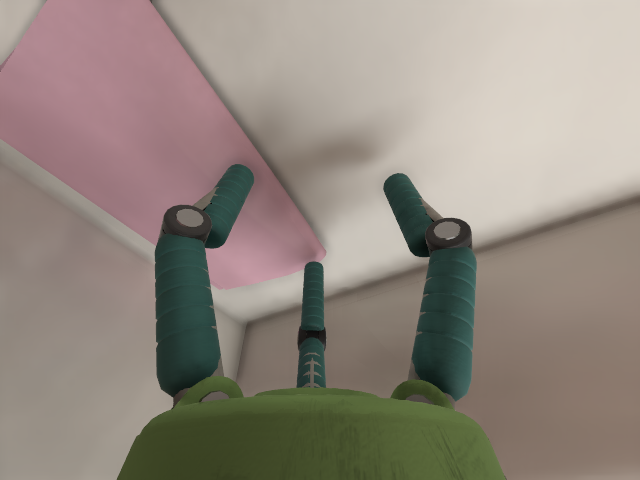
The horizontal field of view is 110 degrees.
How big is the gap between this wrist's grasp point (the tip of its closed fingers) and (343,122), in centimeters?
6.0

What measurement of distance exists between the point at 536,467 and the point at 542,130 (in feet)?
0.623

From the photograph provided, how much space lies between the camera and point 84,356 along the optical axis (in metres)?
0.132

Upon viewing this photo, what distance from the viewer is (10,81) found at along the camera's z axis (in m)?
0.108

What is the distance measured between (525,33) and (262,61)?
0.128 meters

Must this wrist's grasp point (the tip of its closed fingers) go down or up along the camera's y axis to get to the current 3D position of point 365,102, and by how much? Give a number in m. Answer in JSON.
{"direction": "up", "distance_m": 0.066}

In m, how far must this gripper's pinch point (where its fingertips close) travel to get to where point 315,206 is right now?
0.041

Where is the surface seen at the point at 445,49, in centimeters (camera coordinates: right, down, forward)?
(6.2, -9.4, 11.2)

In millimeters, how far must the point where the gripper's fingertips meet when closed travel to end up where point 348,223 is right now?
56

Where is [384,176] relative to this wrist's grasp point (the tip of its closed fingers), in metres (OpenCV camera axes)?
(0.046, -0.034, 0.026)

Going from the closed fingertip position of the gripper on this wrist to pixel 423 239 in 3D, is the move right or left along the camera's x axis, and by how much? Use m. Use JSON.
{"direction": "right", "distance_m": 0.039}

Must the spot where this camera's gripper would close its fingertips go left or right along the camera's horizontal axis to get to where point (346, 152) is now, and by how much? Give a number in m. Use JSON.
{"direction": "right", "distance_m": 0.018}

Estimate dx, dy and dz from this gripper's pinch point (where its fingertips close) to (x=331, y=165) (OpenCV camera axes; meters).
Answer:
(0.009, -0.039, 0.018)

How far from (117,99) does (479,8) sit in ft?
0.574

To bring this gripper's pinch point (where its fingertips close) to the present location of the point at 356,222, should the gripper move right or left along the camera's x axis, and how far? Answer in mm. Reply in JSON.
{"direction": "right", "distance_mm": 31}

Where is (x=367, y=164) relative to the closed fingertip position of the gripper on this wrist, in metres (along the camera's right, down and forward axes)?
(0.033, -0.040, 0.019)

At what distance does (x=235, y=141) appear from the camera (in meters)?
0.126

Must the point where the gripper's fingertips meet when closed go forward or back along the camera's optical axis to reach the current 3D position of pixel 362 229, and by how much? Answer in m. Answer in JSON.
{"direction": "forward", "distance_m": 0.056}

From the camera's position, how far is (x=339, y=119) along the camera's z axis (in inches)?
5.11

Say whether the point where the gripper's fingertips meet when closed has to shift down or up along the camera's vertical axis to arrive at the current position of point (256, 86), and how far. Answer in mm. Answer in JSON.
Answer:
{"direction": "up", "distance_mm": 69}
